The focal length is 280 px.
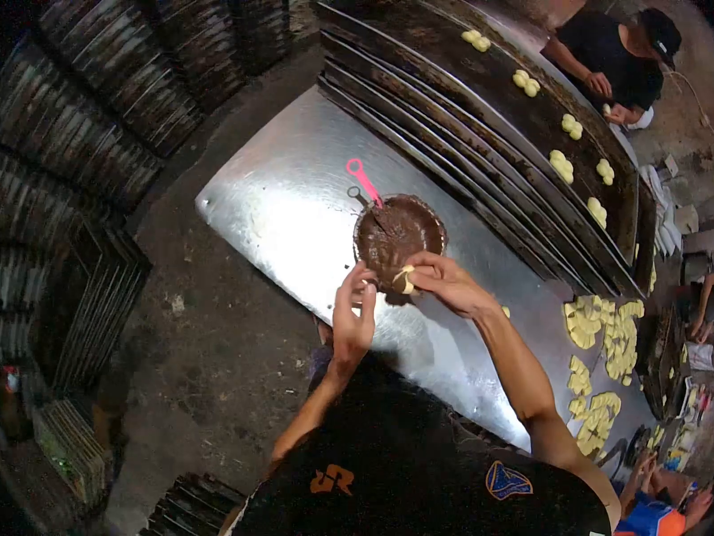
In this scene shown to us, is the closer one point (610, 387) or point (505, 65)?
point (505, 65)

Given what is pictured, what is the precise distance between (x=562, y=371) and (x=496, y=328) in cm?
47.9

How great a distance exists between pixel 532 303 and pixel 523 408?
1.134 ft

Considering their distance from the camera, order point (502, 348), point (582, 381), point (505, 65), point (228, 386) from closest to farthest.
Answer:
1. point (502, 348)
2. point (505, 65)
3. point (582, 381)
4. point (228, 386)

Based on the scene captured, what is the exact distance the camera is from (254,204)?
55.5cm

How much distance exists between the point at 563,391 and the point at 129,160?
7.007 feet

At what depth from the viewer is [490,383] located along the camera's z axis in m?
0.558

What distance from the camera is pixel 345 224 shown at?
1.863 feet

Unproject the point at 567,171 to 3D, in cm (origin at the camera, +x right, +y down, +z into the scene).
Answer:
(40.5, -19.2, 39.3)

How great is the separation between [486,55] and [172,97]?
1602 mm

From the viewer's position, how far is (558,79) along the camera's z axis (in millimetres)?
428

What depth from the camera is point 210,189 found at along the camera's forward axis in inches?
21.71

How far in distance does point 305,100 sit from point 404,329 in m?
0.604

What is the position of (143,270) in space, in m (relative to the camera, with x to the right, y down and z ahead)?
(-1.234, 0.007, 1.230)

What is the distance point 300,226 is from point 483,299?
1.237ft

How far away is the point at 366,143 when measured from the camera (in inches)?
23.58

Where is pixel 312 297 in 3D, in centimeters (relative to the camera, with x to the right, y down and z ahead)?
(-8.9, 5.8, 54.3)

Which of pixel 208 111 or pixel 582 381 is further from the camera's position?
pixel 208 111

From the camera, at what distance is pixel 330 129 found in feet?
1.963

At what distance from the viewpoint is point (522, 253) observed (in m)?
0.593

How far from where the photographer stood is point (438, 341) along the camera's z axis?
1.834 feet

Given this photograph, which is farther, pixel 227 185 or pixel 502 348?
pixel 227 185

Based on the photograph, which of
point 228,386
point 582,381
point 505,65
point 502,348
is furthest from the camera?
point 228,386
